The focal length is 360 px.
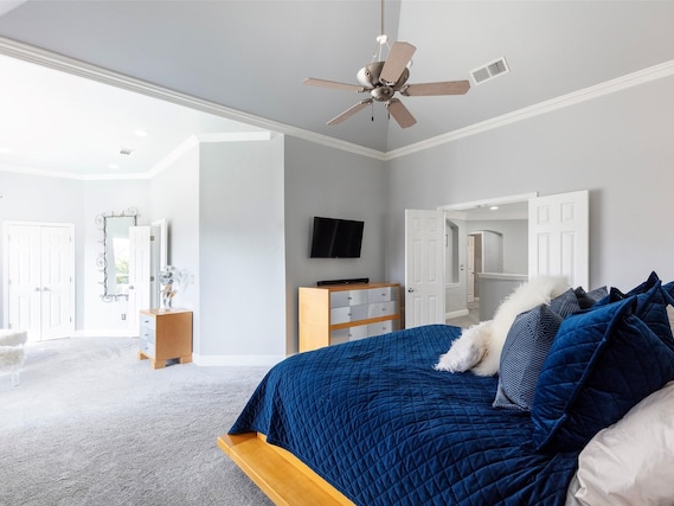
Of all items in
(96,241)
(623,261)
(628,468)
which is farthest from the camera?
(96,241)

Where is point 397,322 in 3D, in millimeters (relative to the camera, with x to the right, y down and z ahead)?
(859, 993, 5052)

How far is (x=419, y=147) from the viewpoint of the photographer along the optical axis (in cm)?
515

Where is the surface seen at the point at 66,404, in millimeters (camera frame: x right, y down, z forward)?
(-2405, 1350, 3158)

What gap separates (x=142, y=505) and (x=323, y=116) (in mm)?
4133

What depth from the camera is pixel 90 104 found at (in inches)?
146

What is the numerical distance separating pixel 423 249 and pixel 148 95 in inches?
146

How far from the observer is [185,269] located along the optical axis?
4.91 m

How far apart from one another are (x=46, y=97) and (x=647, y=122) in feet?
19.1

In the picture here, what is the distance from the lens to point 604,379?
1035mm

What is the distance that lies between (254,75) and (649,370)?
388 cm

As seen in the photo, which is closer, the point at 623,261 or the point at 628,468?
the point at 628,468

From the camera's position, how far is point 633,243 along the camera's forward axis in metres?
3.37

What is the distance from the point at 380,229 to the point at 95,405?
4136mm

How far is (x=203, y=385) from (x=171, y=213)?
113 inches

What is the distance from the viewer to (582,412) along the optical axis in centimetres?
107

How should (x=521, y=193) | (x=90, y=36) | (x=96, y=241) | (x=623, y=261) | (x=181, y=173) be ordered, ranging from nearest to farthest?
1. (x=90, y=36)
2. (x=623, y=261)
3. (x=521, y=193)
4. (x=181, y=173)
5. (x=96, y=241)

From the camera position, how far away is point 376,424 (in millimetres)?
1355

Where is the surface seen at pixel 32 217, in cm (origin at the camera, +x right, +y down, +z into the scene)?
(-502, -59, 585)

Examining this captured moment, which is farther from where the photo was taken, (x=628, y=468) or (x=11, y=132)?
(x=11, y=132)

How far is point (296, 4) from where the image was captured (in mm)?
3159

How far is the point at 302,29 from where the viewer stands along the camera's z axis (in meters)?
3.39

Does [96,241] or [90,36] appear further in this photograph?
[96,241]
